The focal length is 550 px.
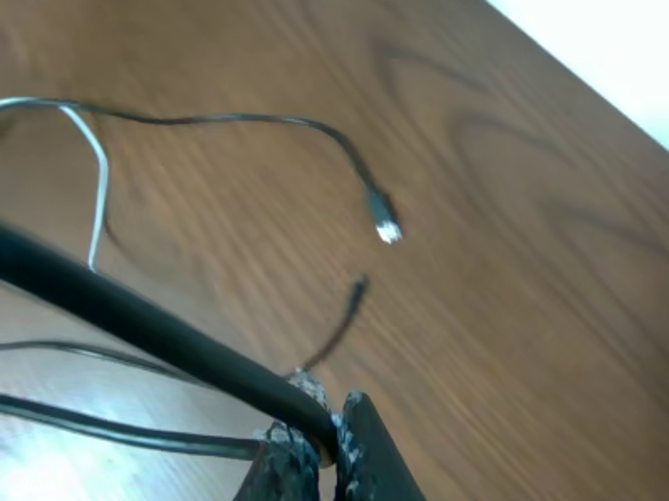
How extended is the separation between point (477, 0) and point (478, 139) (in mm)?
140

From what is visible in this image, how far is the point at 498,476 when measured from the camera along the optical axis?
1.250 ft

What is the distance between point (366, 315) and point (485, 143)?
0.574 feet

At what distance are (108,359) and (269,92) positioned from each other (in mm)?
256

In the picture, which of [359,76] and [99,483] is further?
[359,76]

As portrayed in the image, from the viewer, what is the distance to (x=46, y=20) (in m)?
0.498

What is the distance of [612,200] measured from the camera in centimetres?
43.6

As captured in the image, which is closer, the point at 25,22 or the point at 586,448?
the point at 586,448

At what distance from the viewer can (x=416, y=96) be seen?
18.38 inches

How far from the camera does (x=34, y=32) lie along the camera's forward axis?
1.622 ft

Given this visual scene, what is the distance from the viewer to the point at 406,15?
0.490 metres

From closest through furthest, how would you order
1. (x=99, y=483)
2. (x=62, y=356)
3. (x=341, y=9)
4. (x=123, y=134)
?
(x=99, y=483) → (x=62, y=356) → (x=123, y=134) → (x=341, y=9)

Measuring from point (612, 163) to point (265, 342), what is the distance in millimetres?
312

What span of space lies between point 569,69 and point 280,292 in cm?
31.1

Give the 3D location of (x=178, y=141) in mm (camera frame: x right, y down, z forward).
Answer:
(-133, -93, 459)

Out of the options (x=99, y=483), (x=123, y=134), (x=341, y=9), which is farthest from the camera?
(x=341, y=9)

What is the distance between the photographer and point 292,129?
18.10 inches

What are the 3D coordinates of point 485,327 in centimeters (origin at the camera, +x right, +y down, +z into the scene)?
(11.2, 5.8, 41.0)

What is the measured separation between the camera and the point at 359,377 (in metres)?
0.401

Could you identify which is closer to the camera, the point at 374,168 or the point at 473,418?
the point at 473,418

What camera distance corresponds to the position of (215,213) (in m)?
0.440

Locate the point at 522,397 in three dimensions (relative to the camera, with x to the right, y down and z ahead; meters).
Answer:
(0.135, 0.106, 0.395)

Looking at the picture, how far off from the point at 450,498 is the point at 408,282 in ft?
0.509
